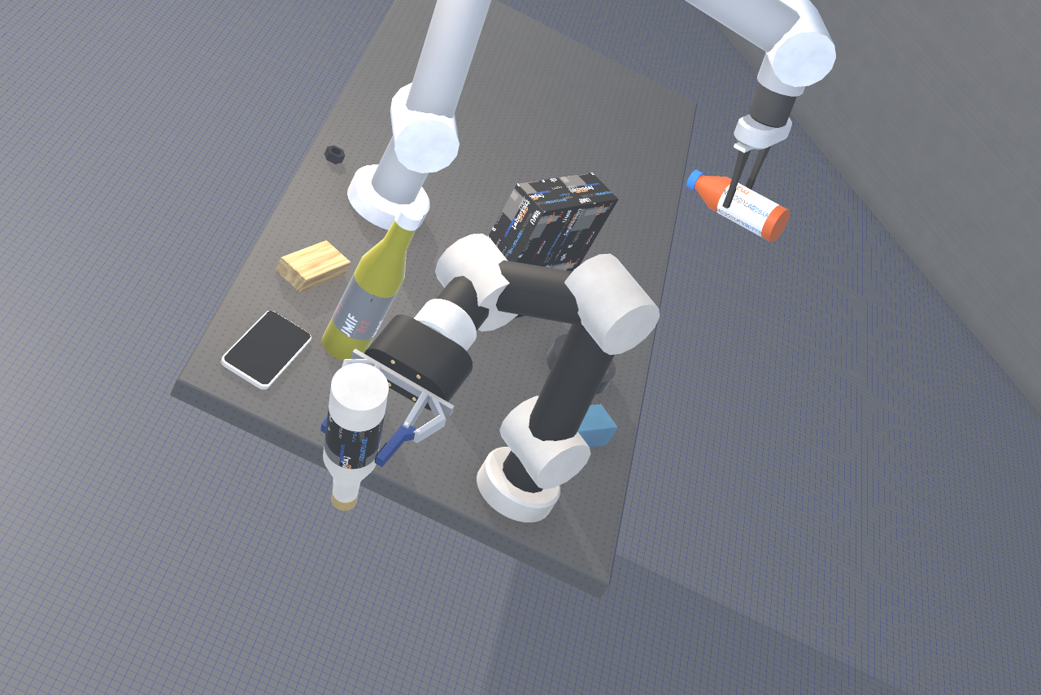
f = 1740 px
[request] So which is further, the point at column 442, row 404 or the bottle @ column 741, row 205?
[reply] Of the point at column 442, row 404 and the bottle @ column 741, row 205, the one farther from the camera is the bottle @ column 741, row 205.
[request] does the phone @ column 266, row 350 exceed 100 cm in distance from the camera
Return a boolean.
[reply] true
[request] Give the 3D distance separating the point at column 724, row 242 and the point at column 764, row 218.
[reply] The straight-line distance between the point at column 724, row 242 and the point at column 764, row 218 is 196 cm.
